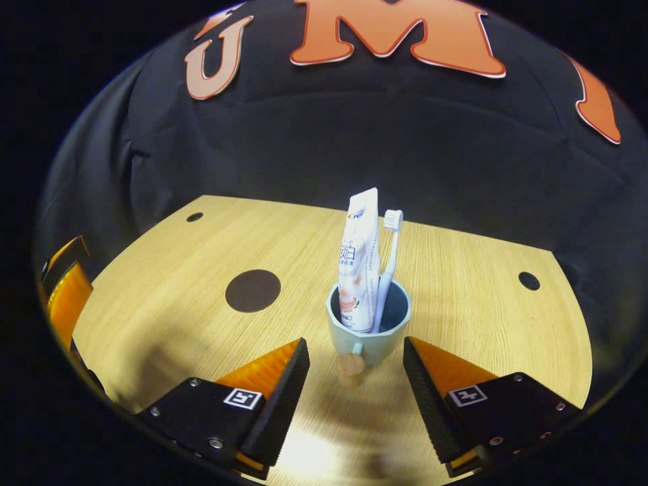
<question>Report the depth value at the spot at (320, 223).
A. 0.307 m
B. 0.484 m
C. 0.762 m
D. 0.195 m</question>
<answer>B.</answer>
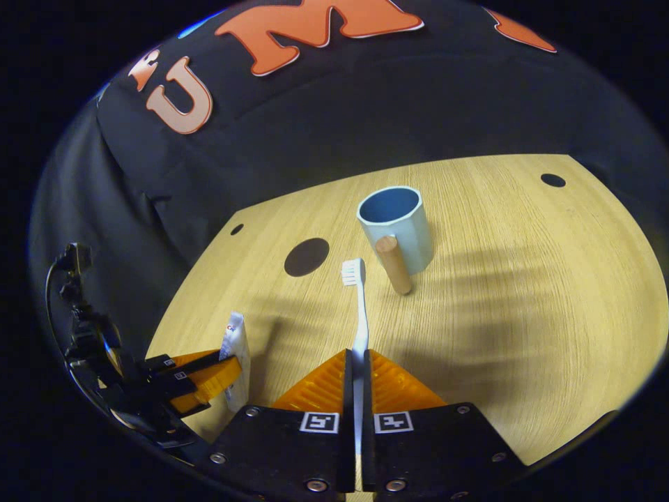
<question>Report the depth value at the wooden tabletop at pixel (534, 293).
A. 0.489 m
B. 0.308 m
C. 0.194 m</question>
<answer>C.</answer>
